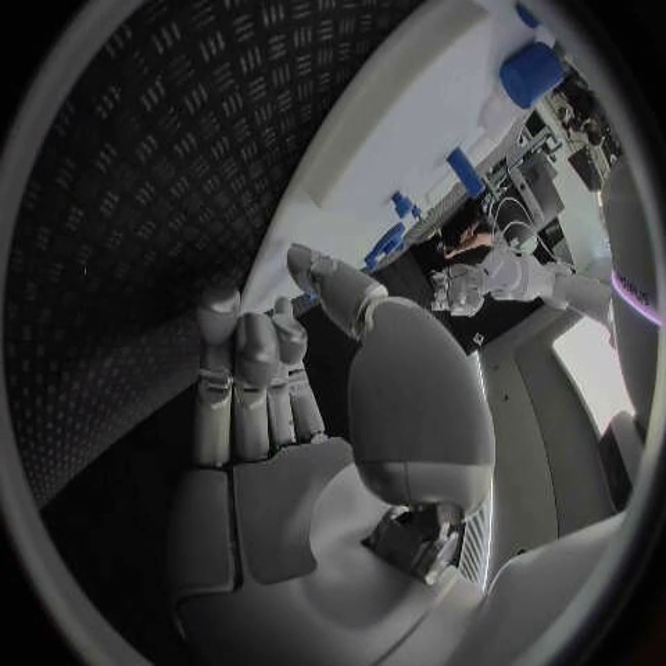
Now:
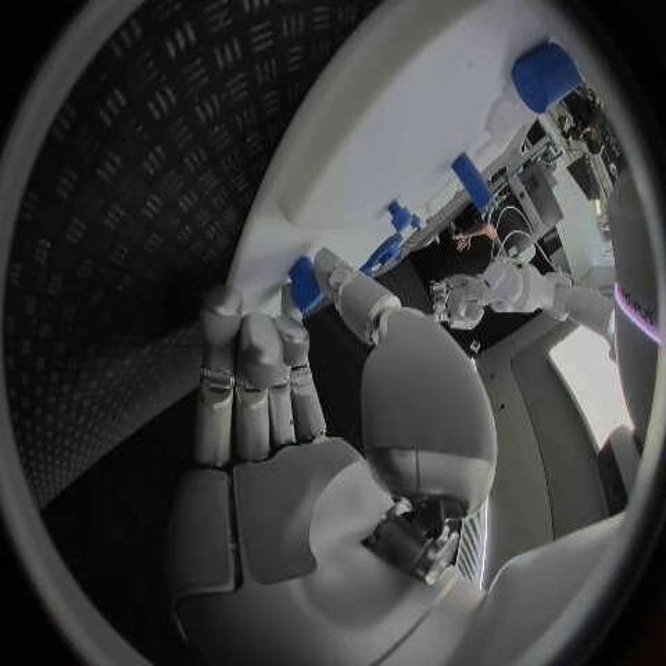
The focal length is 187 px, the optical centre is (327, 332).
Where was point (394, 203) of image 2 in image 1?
[397, 192]
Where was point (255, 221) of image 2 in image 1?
[288, 203]
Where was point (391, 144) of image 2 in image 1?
[396, 145]
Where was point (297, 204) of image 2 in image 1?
[325, 190]
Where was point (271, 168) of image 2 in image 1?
[303, 161]
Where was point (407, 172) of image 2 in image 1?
[408, 166]
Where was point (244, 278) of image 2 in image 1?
[271, 255]
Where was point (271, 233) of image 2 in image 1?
[297, 215]
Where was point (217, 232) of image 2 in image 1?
[255, 211]
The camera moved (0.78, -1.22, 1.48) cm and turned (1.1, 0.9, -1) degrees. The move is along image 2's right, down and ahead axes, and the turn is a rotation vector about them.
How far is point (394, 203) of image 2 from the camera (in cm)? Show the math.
In image 1: (397, 192)
Lens distortion: too large to triangulate
Estimated depth ≈ 10.7 cm
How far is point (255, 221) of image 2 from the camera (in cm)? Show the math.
In image 1: (288, 203)
Lens distortion: too large to triangulate
Estimated depth ≈ 5.9 cm
